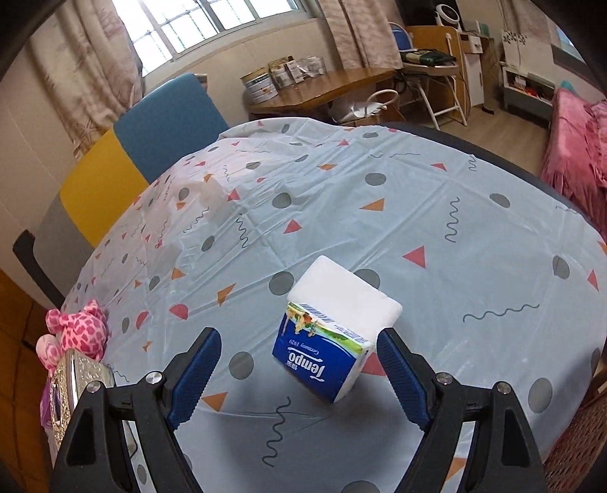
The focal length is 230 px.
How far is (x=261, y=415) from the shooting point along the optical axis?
0.586 feet

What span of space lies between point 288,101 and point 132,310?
0.806 m

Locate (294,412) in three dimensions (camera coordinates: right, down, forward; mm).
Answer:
(-3, 127, 171)

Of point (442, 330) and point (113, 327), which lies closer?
point (442, 330)

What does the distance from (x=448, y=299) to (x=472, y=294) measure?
0.025 meters

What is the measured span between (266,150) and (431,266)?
1.382 ft

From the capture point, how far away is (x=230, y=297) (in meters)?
0.278

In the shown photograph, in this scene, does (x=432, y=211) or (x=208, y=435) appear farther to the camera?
(x=432, y=211)

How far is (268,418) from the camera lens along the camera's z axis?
0.175m

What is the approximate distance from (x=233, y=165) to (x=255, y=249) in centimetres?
23.9

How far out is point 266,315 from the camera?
0.804 feet

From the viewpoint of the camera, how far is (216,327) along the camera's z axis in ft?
0.850

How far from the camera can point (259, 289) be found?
26.8 cm

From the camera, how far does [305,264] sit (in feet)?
0.865

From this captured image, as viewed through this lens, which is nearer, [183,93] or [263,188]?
[263,188]

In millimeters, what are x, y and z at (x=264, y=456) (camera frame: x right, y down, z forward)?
(-30, 168, 152)

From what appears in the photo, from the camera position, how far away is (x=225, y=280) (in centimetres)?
29.7
